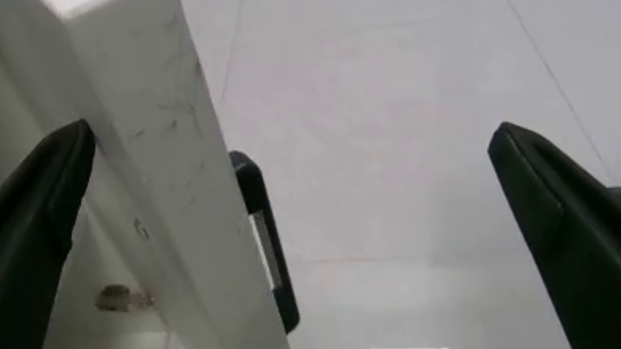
[request] Give me the depth of the spot at pixel (564,211). (Unit: inches) Just the number.
[reply] 3.9
[request] How far away from the viewer does the spot at pixel (564,258) sit (inches)? Just the number.
[reply] 4.0
[request] what's the real distance the spot at pixel (554,233) to the spot at pixel (554,176)
(Unit: inches) Just the number.
[reply] 0.4
[request] Tell me the distance from the camera to the spot at pixel (554,233). (Unit: inches) Just the number.
[reply] 4.0
[request] What's the z-distance of the spot at pixel (554,176) from the camera (inches)? Just the number.
[reply] 4.1
[request] From this vantage point, how far off is the spot at pixel (51,198) (inches)? Just the number.
[reply] 3.5
[request] how far apart the spot at pixel (51,198) and the spot at pixel (564,211)
(Unit: inches) Just the number.
[reply] 3.7
